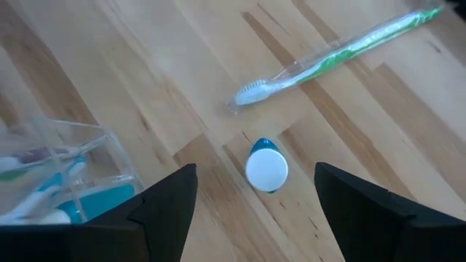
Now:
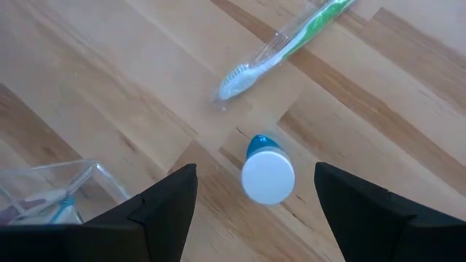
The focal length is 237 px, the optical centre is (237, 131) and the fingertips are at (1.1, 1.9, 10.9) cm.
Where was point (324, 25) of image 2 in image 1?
[335, 65]
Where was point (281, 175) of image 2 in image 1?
[278, 170]
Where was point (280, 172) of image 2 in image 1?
[278, 167]
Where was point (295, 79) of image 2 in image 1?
[301, 103]
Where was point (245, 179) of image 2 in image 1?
[249, 167]
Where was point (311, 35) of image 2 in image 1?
[323, 70]
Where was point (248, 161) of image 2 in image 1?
[253, 155]
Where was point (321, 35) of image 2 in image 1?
[331, 72]
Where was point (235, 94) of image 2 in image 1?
[249, 102]
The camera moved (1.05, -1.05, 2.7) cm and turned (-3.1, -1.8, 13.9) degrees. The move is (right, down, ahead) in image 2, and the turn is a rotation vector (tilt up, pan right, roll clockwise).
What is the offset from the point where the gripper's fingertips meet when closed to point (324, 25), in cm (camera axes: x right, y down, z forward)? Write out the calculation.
Same point in image 1: (335, 65)
Lens distortion: small
Corrected for the turn = (335, 65) rotated by (3.1, 1.8, -13.9) degrees = (325, 27)
Disparity in y = 27 - 25 = 2 px, too small to triangulate
Depth ≈ 17.1 cm
Right of the camera = (x - centre x) × depth / focal length = (324 - 237) × 17.1 / 237 = 6.3 cm
Down from the camera = (y - centre y) × depth / focal length = (25 - 131) × 17.1 / 237 = -7.6 cm
From the fingertips = (right, down, depth) - fingertips = (6.3, -7.6, 17.1) - (1.1, 1.9, 10.9) = (5.2, -9.5, 6.2) cm
Is that point where the fingertips would close? no
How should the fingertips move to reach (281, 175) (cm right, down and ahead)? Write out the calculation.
Same point in image 1: (278, 170)
Lens distortion: small
Corrected for the turn = (278, 170) rotated by (3.1, 1.8, -13.9) degrees = (292, 145)
Disparity in y = 145 - 175 = -30 px
Pixels from centre = 145 - 131 = 14 px
Depth = (focal length × move down - pixels from centre × move ahead) / disparity = (237 × (-1.05) - 14 × 2.7) / (-30) = (-248.85 - 37.8) / (-30) = -286.65 / (-30) = 9.6 cm
Right of the camera = (x - centre x) × depth / focal length = (281 - 237) × 9.6 / 237 = 1.8 cm
Down from the camera = (y - centre y) × depth / focal length = (175 - 131) × 9.6 / 237 = 1.8 cm
From the fingertips = (right, down, depth) - fingertips = (1.8, 1.8, 9.6) - (1.1, 1.9, 10.9) = (0.7, -0.1, -1.3) cm
Is that point where the fingertips would close? yes
